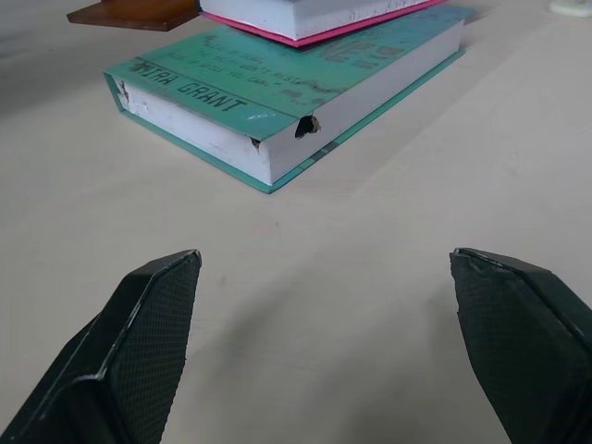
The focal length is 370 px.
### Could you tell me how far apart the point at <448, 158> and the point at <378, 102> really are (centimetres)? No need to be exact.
6 cm

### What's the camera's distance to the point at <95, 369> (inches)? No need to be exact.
2 in

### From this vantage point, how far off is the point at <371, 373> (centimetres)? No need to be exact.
12 cm

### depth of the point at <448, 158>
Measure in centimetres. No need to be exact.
20 cm

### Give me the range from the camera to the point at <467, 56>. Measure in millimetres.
298 mm

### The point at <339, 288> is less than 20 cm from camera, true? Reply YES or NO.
YES

